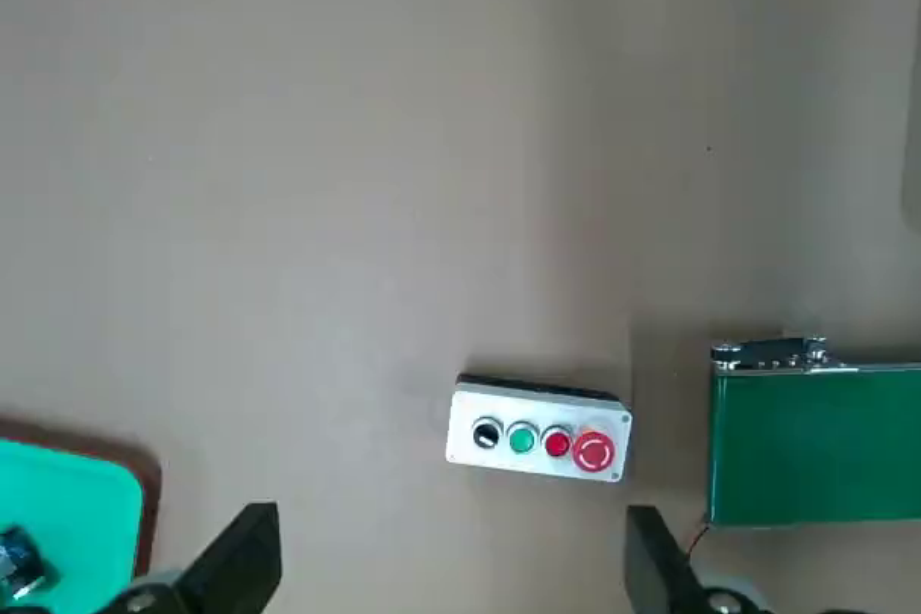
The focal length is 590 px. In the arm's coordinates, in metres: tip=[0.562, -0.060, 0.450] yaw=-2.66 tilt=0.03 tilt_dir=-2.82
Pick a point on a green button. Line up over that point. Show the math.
Green button: at (521, 437)
Spot straight below the gripper: (474, 315)
Offset right in the image ≈ 0.043 m
Offset up in the image ≈ -0.106 m
Image right, in the arm's axes = (cos(yaw), sin(yaw)) = (cos(-2.66), sin(-2.66)) = (-0.886, -0.463)
Image up, in the arm's axes = (-sin(yaw), cos(yaw)) = (0.463, -0.886)
Move = offset right × image right + offset up × image up = 0.043 × (-0.886, -0.463) + (-0.106) × (0.463, -0.886) = (-0.087, 0.074) m
Goal = tip + move = (0.562, -0.060) + (-0.087, 0.074) = (0.475, 0.014) m
Length of the move = √((-0.087)² + 0.074²) = 0.114 m
Lined up already (within 0.02 m)? 0.114 ≥ 0.02, so no
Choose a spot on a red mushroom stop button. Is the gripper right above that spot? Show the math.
Red mushroom stop button: at (595, 451)
Spot straight below the gripper: (474, 315)
Offset right in the image ≈ 0.111 m
Offset up in the image ≈ -0.116 m
Image right, in the arm's axes = (cos(yaw), sin(yaw)) = (cos(-2.66), sin(-2.66)) = (-0.886, -0.463)
Image up, in the arm's axes = (-sin(yaw), cos(yaw)) = (0.463, -0.886)
Move = offset right × image right + offset up × image up = 0.111 × (-0.886, -0.463) + (-0.116) × (0.463, -0.886) = (-0.152, 0.051) m
Goal = tip + move = (0.562, -0.060) + (-0.152, 0.051) = (0.410, -0.009) m
Length of the move = √((-0.152)² + 0.051²) = 0.160 m
Lined up (within 0.02 m)? 0.160 ≥ 0.02, so no
